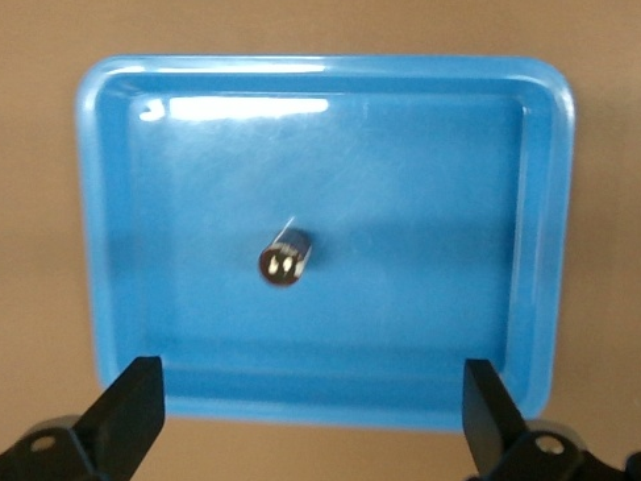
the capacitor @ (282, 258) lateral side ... Left.
